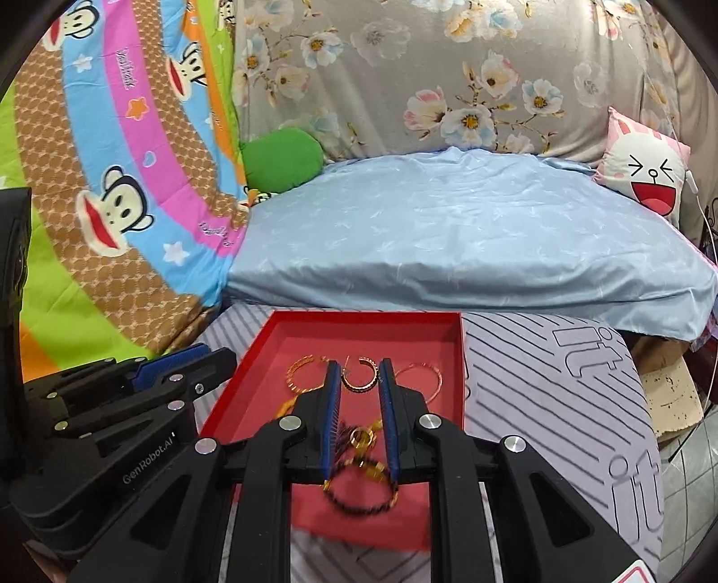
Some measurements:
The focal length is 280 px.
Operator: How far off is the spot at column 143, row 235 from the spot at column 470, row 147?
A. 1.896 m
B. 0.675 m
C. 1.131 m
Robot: C
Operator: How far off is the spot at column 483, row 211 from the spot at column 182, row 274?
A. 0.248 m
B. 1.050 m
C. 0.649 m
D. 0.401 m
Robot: C
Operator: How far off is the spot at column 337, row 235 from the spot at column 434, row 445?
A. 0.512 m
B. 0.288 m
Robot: A
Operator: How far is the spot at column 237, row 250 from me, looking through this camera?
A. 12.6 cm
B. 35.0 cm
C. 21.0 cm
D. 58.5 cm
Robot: D
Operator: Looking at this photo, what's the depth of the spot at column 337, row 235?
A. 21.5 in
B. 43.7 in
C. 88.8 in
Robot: A
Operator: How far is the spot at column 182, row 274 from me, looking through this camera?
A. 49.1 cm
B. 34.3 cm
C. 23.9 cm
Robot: A
